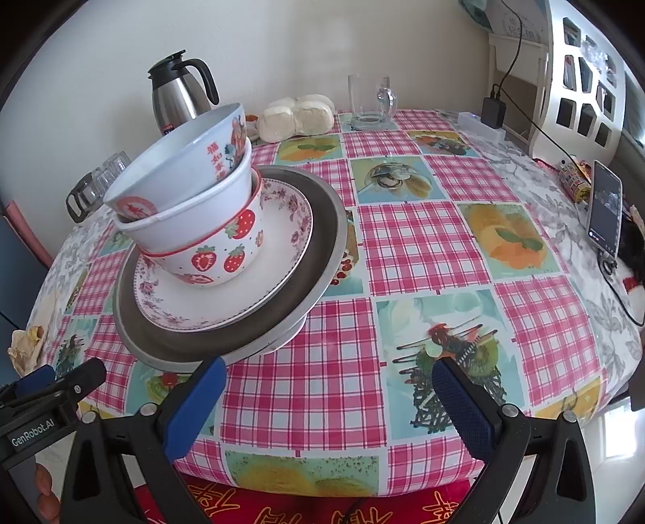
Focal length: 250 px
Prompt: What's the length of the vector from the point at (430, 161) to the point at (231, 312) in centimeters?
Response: About 35.1 centimeters.

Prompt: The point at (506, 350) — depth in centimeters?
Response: 16.3 centimeters.

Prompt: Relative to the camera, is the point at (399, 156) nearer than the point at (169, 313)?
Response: nope

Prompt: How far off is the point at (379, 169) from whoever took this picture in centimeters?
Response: Roughly 32.6 centimeters from the viewpoint.

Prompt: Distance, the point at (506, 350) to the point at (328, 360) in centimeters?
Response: approx 15.2 centimeters

